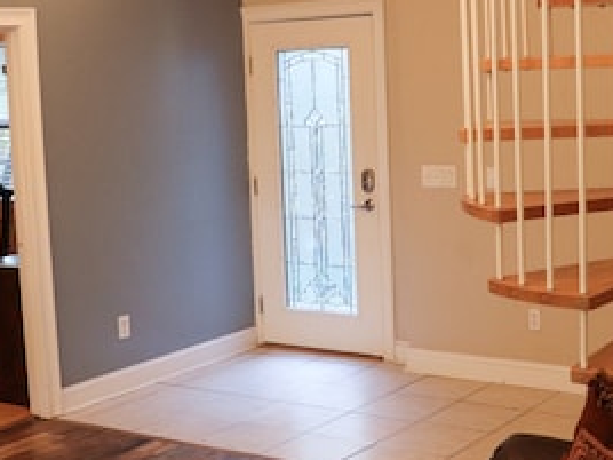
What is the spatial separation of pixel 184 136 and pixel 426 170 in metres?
1.34

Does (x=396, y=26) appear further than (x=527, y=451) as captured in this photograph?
Yes

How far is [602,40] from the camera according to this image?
212 inches

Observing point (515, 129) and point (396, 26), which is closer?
point (515, 129)

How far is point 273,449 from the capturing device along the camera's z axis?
505cm

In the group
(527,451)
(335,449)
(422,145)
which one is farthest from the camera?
(422,145)

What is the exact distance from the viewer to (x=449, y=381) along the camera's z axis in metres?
5.98

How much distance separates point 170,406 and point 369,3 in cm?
234

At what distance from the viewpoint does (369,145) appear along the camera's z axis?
631 cm

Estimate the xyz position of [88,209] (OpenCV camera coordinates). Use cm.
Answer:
(-108, -10, 578)

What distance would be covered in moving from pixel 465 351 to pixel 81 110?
7.57ft

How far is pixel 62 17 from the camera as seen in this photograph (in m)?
5.59

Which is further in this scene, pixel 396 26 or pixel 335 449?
pixel 396 26

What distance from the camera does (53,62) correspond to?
556 centimetres

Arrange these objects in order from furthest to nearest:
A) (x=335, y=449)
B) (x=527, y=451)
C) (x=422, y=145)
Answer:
1. (x=422, y=145)
2. (x=335, y=449)
3. (x=527, y=451)

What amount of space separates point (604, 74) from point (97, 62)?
248 centimetres

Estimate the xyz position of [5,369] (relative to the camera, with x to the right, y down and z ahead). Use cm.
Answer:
(-151, 70, 588)

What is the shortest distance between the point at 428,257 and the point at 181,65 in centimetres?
169

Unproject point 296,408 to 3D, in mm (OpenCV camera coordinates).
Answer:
(-48, 861, 5626)

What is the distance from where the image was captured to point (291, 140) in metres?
6.63

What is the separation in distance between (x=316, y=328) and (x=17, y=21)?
244 centimetres

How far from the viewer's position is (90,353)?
19.2ft

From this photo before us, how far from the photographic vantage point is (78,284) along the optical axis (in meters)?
5.76
